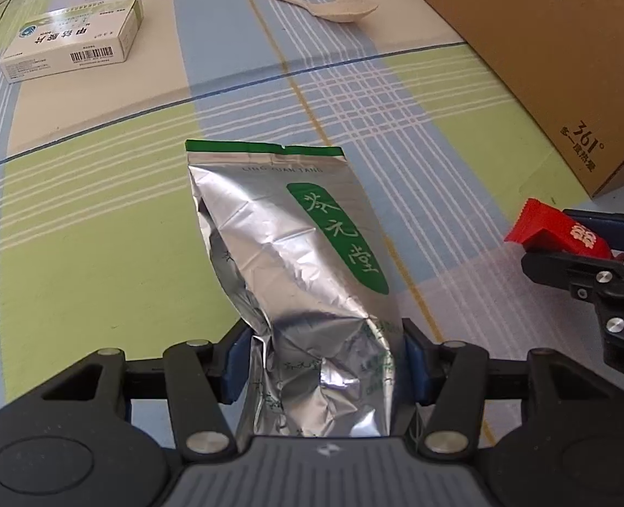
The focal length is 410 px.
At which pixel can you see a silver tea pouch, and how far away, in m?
(292, 251), 0.132 m

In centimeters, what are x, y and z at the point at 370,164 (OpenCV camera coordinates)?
(3.4, -5.2, 23.3)

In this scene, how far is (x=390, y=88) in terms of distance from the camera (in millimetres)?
265

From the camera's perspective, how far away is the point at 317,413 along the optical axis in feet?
0.392

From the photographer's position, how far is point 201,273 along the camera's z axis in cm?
19.7

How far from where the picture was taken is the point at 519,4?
22.1 centimetres

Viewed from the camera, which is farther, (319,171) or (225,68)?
(225,68)

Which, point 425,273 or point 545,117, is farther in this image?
point 545,117

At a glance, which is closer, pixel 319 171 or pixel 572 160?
pixel 319 171

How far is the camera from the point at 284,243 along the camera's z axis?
0.134 metres

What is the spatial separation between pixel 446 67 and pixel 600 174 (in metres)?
0.144

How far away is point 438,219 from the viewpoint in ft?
0.710

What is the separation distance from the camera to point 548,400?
0.226 feet

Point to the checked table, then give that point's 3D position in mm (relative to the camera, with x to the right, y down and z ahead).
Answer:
(90, 218), at (-127, -18, 208)

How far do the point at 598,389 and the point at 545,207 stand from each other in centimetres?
12.5

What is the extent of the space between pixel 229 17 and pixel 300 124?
0.473ft

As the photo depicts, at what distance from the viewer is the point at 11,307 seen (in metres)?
0.179

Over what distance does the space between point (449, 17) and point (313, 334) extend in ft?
1.053

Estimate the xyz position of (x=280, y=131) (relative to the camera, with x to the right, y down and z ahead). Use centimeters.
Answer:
(-2.0, -7.5, 24.2)
